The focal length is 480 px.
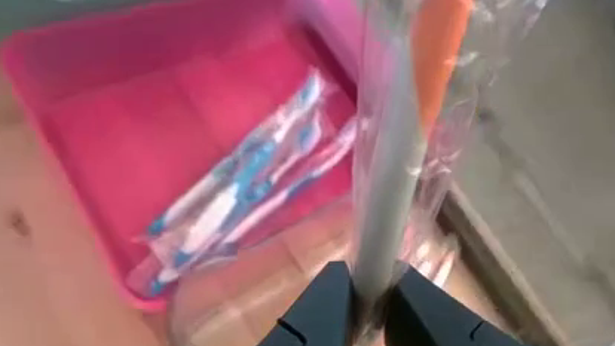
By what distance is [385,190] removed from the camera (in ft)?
0.291

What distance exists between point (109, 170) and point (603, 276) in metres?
1.696

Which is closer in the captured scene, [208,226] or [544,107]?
[208,226]

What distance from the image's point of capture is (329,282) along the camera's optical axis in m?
0.091

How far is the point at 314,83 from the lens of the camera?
39.0 centimetres

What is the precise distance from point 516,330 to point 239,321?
220mm

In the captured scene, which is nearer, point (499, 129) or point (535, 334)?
point (535, 334)

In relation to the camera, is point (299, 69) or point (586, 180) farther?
point (586, 180)

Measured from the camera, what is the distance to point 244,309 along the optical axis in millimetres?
326

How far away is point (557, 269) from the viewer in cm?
35.3

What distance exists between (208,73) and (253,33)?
0.054 metres

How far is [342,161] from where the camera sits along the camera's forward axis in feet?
1.290

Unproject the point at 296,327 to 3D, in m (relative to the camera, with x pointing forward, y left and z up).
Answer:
(0.072, 0.002, -0.023)

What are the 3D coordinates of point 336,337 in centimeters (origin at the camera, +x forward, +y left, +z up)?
(6.8, -0.4, -2.4)

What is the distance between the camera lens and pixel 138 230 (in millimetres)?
329

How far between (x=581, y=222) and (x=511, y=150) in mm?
347

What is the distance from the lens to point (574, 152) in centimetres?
178.8
